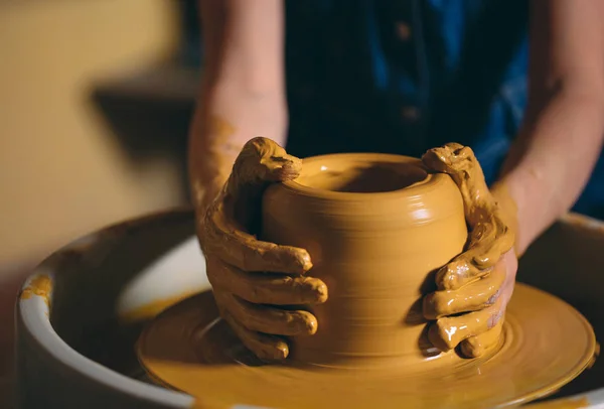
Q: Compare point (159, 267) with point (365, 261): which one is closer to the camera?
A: That would be point (365, 261).
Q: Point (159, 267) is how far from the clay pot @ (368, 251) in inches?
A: I'd say 12.7 inches.
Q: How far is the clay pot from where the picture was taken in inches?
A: Maybe 37.0 inches.
